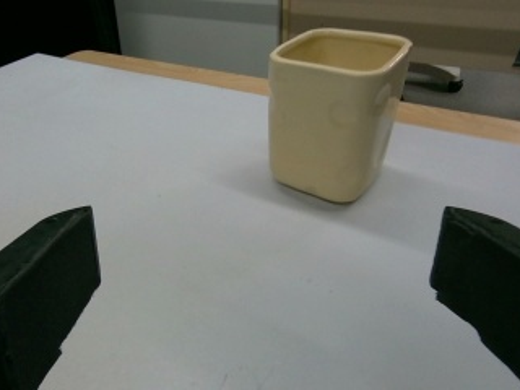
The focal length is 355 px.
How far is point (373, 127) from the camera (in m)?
0.233
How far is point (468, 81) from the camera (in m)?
1.813
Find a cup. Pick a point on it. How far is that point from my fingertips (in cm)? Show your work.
Where the fingertips would meet: at (259, 215), depth: about 11.2 cm
Cup: at (337, 113), depth: about 22.9 cm
Forward = object depth - fingertip depth = 22.9 - 11.2 = 11.7 cm
Right of the fingertips: about 6.0 cm
Down from the fingertips: about -6.0 cm
Total distance = sqrt(forward^2 + right^2 + down^2) = sqrt(11.7^2 + 6.0^2 + (-6.0)^2) = 14.5 cm
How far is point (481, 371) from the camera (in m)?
0.179
